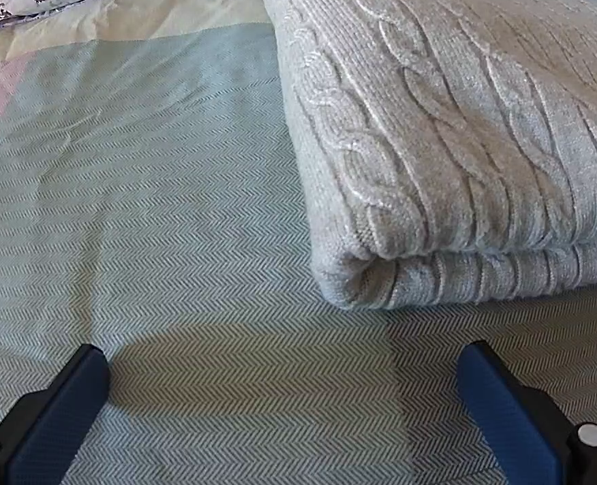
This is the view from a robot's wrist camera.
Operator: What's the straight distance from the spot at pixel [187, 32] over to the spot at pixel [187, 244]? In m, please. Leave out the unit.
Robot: 0.133
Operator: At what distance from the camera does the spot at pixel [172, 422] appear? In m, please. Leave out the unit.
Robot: 0.100
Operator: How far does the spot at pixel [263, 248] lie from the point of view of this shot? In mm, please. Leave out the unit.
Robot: 130
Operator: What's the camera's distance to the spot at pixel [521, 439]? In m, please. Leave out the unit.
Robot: 0.073
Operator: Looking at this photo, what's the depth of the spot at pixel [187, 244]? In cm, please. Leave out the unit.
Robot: 13.0
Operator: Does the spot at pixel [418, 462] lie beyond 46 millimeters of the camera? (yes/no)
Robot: yes
